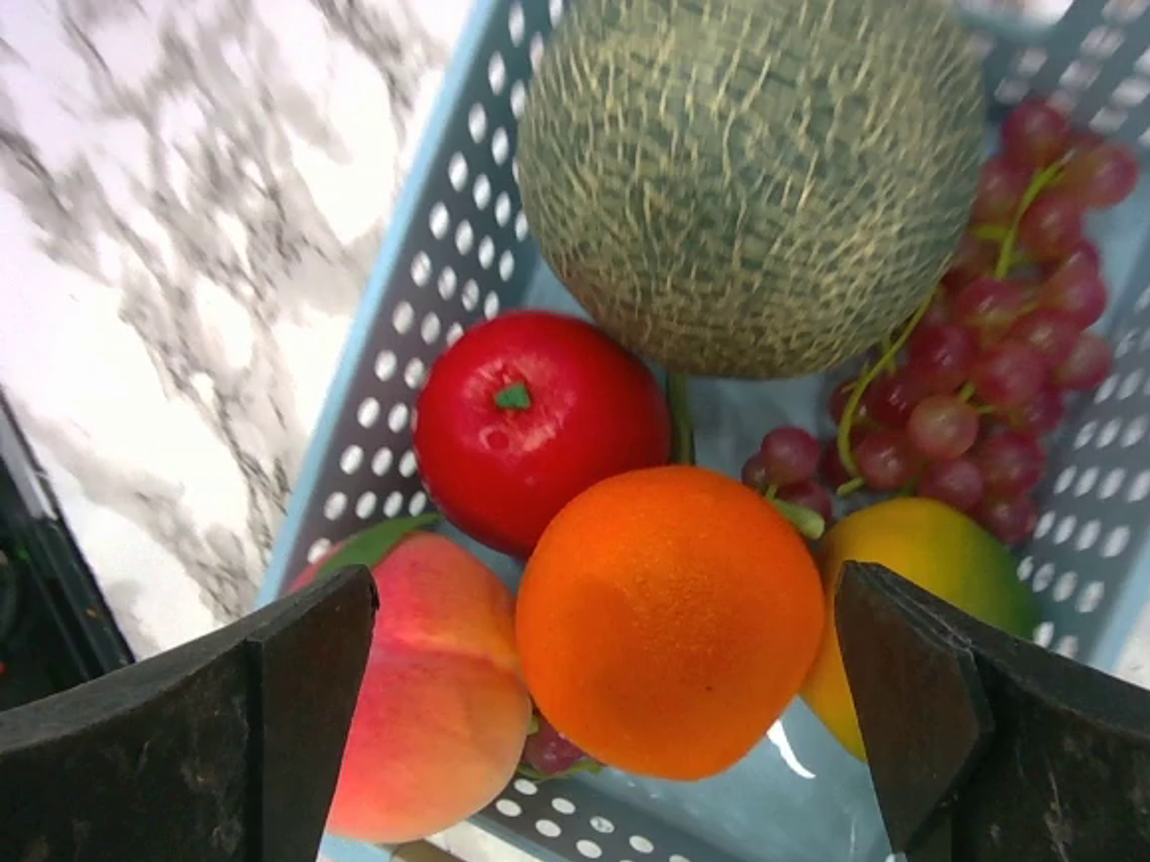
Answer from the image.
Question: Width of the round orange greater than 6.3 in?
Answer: Nope

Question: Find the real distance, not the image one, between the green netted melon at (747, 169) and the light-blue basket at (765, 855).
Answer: 9.0 in

